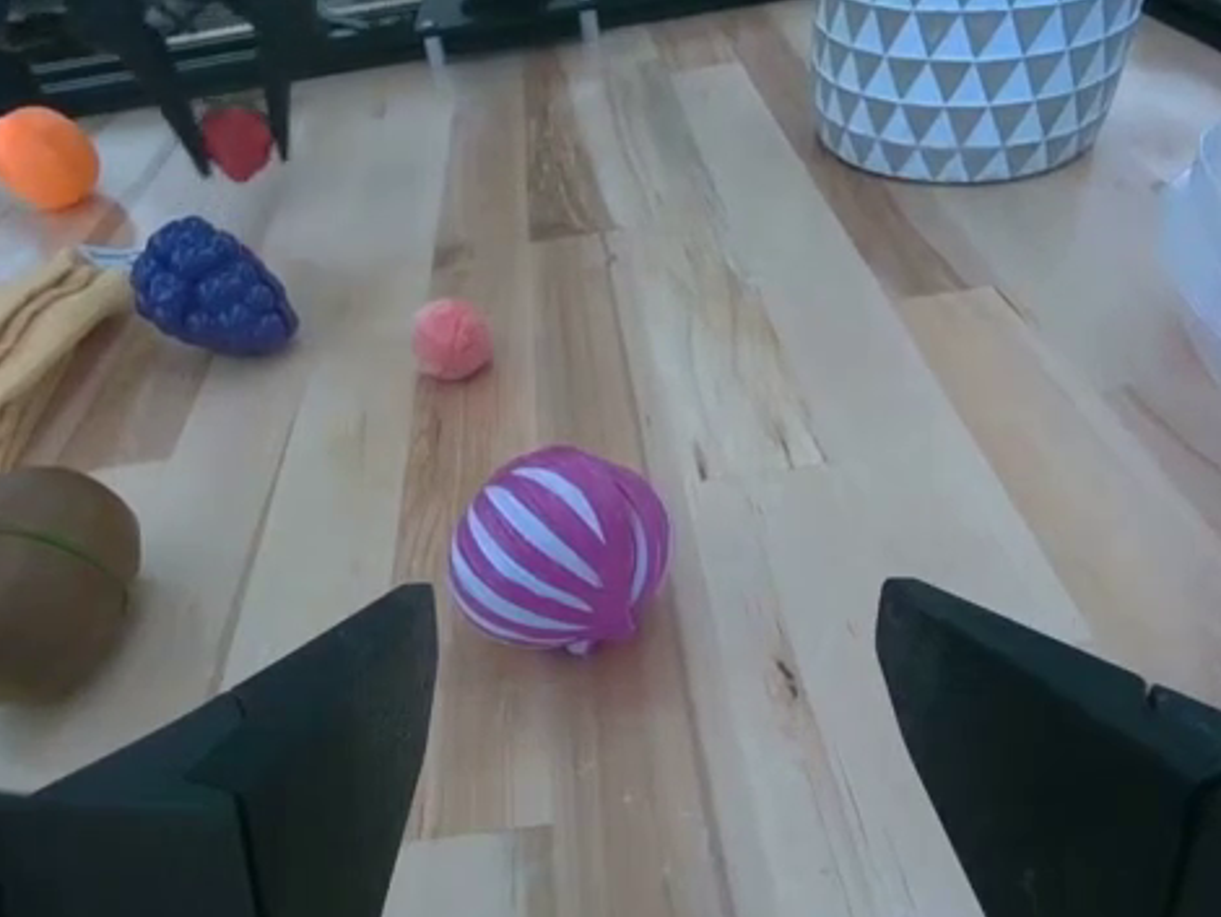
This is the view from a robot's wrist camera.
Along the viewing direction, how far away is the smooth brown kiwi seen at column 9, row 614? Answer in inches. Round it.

roughly 8 inches

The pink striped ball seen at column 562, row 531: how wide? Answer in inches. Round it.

roughly 2 inches

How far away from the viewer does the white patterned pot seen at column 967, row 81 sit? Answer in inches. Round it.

roughly 13 inches

